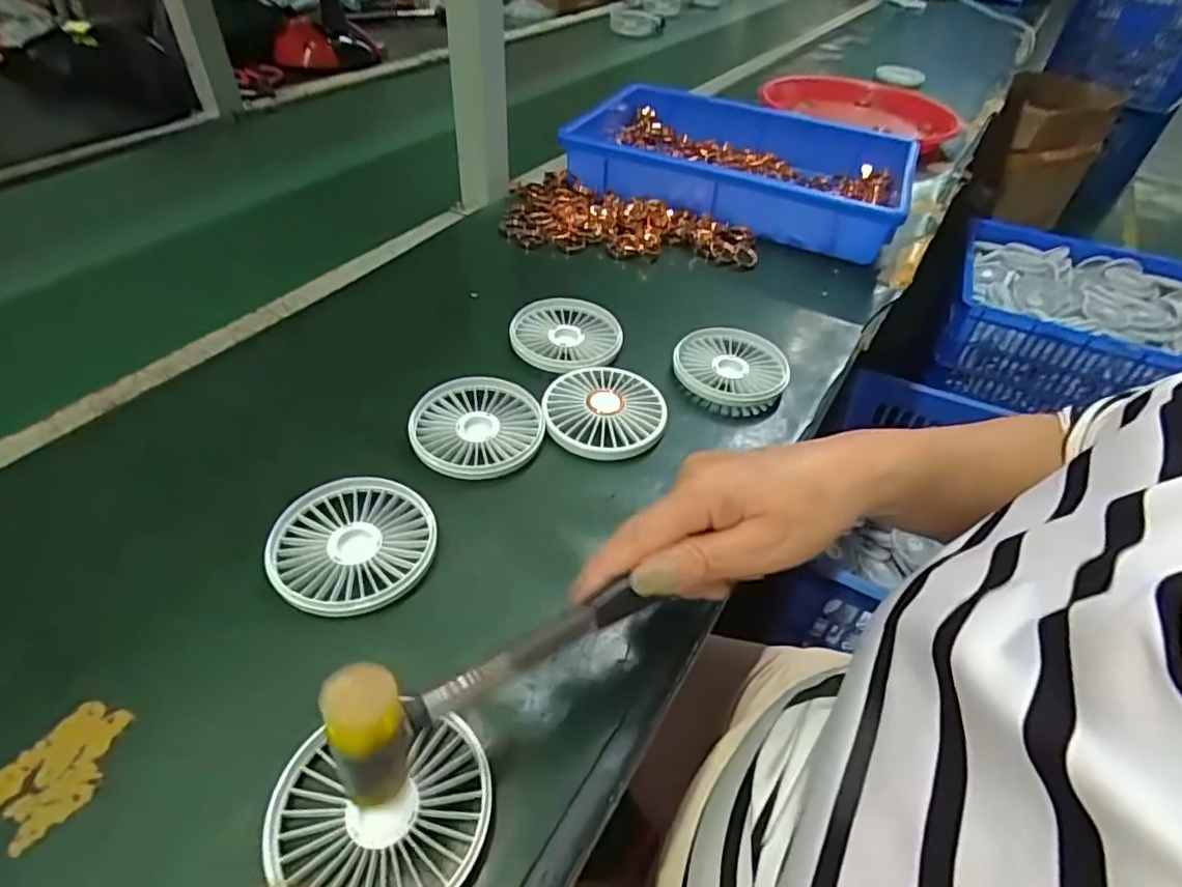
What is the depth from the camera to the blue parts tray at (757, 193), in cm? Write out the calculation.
Edge pixels: (558, 130), (910, 206)
Actual size across the line of sight ≈ 42.5 cm
Size in the image = √((910 − 558)² + (206 − 130)²) = 360 px
Focal length ≈ 630 px
Distance from the camera = focal length × actual size ÷ size in the image = 630 × 42.5 ÷ 360 = 74.4 cm
